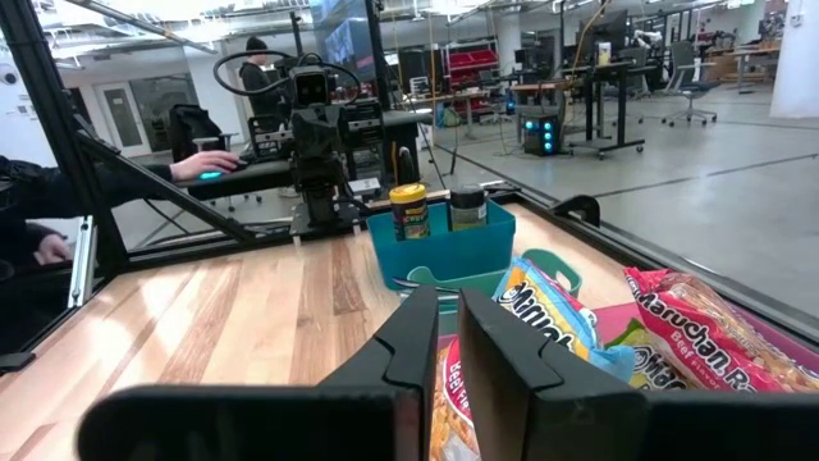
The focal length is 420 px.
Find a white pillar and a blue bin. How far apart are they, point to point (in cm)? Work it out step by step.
White pillar: at (507, 21), depth ≈ 509.8 cm
Blue bin: at (470, 251), depth ≈ 52.5 cm
Gap across the image ≈ 285.7 cm
Depth gap = 509.8 - 52.5 = 457.3 cm
Distance = √(gap across the image² + depth gap²) = √(285.7² + 457.3²) = 539.2 cm
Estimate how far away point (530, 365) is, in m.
0.066
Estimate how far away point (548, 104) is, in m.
4.980
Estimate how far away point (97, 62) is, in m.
4.182
